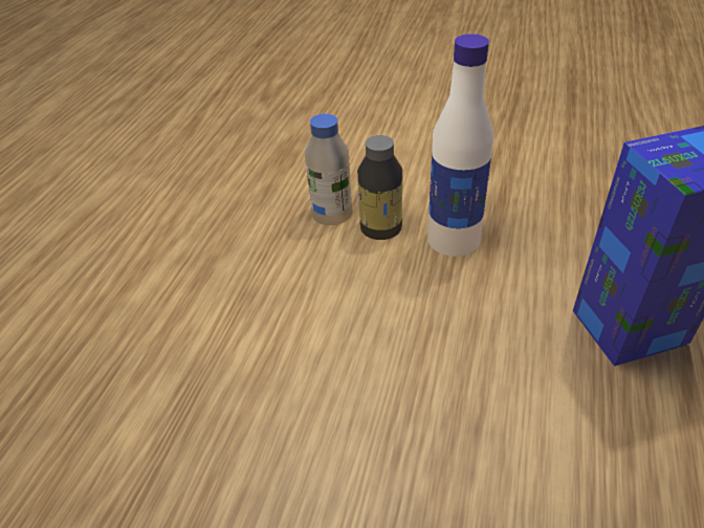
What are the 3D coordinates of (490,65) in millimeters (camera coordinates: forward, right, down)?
(996, 232, -332)

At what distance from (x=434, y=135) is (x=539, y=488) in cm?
33.2

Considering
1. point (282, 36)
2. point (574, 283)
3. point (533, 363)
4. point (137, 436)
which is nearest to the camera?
point (137, 436)

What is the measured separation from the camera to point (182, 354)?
0.581 metres

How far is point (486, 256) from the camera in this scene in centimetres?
66.1

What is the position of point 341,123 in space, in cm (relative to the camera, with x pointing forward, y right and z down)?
(88.2, -1.6, -20.7)

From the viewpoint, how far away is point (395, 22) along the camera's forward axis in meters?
1.143

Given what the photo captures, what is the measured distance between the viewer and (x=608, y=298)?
0.530 meters

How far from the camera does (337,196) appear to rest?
26.97 inches

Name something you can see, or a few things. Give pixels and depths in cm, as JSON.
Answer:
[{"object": "bottle", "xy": [328, 172], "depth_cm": 66.0}, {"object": "box", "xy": [668, 239], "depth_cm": 43.9}]

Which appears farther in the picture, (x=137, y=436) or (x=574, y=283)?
(x=574, y=283)

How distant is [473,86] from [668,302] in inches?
9.92

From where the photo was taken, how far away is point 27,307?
25.11 inches

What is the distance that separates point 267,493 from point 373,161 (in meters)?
0.340

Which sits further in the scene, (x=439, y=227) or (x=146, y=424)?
(x=439, y=227)

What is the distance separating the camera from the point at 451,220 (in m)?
0.630

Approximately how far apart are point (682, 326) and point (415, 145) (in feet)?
1.398

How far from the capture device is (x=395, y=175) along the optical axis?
2.091 ft
